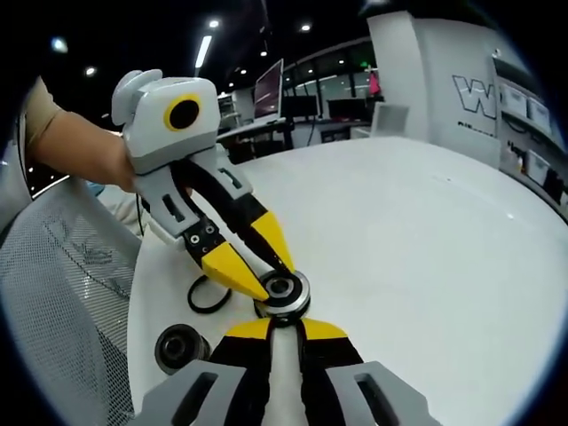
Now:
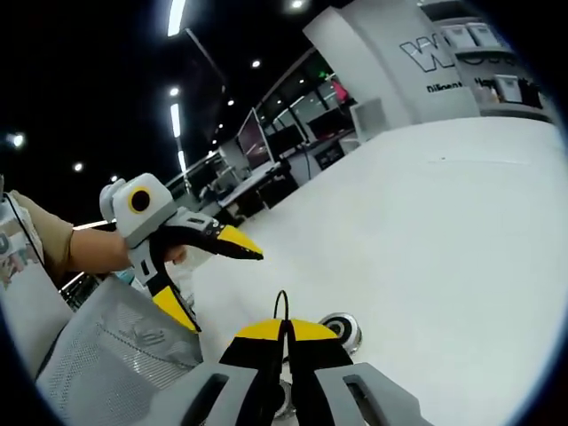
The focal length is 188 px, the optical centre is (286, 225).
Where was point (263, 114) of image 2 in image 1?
[289, 76]
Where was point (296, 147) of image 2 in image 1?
[307, 117]
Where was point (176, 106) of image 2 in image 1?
[209, 38]
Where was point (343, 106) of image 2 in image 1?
[370, 99]
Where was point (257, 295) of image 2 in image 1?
hidden
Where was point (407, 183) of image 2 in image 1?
[407, 185]
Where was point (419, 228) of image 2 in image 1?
[406, 228]
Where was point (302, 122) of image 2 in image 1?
[323, 98]
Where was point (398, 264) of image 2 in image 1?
[372, 254]
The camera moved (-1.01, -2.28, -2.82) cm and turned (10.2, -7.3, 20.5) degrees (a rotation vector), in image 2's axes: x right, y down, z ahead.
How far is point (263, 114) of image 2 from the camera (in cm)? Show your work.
Match in image 1: (289, 76)
Lens distortion: too large to triangulate
Depth by eye: about 383.7 cm
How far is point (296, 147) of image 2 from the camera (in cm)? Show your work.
Match in image 1: (307, 117)
Lens distortion: too large to triangulate
Depth by eye: about 248.1 cm
